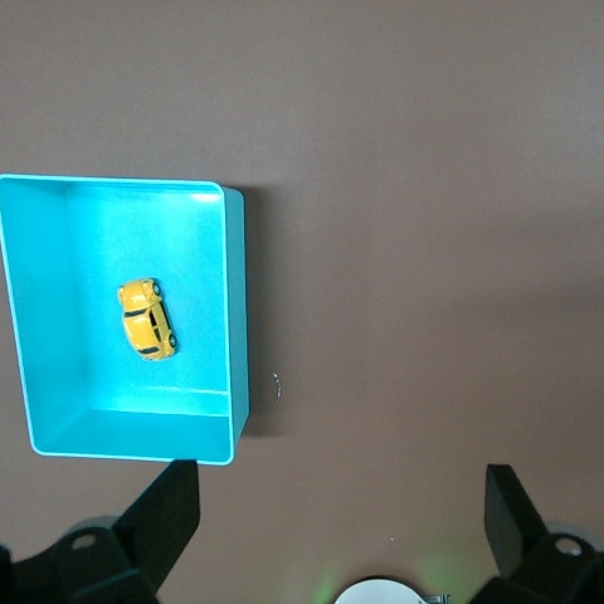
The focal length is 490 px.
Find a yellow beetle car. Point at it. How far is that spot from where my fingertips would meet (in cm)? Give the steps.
Where the fingertips would meet: pixel (343, 491), depth: about 16.4 cm
Yellow beetle car: pixel (147, 327), depth: about 59.8 cm
Ahead = object depth - fingertip depth = 59.8 - 16.4 = 43.4 cm
Right of the fingertips: about -26.8 cm
Down from the fingertips: about -3.7 cm
Distance = sqrt(ahead^2 + right^2 + down^2) = sqrt(43.4^2 + (-26.8)^2 + (-3.7)^2) = 51.1 cm
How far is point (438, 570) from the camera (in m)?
0.714
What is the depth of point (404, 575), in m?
0.717
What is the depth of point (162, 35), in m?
0.556
